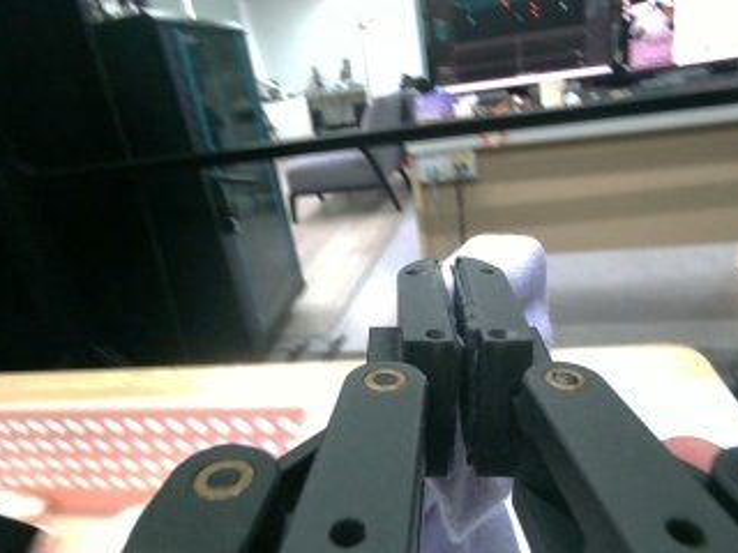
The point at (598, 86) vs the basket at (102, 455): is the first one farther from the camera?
yep
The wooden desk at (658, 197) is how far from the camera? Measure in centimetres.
133.0 centimetres
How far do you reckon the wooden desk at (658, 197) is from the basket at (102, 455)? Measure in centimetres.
143.2 centimetres
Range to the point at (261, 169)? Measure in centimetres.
188.3 centimetres
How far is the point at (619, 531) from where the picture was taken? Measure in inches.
1.8 inches
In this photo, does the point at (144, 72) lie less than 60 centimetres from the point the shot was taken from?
nope
